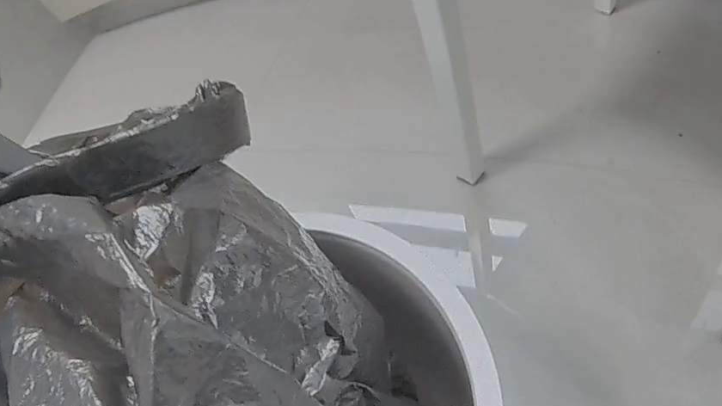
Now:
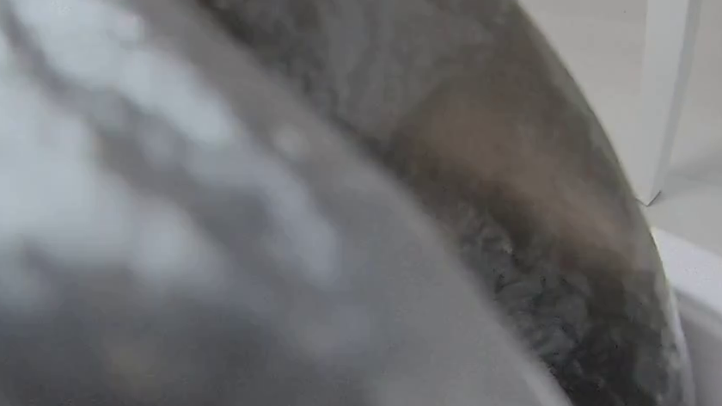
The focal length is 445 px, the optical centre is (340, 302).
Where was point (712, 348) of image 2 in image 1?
[377, 262]
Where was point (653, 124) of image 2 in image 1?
[456, 130]
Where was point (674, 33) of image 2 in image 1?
[447, 73]
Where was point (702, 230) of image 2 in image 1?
[515, 200]
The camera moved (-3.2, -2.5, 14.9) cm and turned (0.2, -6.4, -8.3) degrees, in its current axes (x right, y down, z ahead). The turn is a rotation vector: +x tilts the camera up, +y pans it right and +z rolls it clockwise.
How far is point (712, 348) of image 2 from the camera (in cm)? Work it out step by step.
Same point in image 1: (377, 262)
Lens distortion: too large to triangulate
Estimated depth ≈ 7.8 cm
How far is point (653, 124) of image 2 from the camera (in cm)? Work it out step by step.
Same point in image 1: (456, 130)
Lens distortion: too large to triangulate
Estimated depth ≈ 25.8 cm
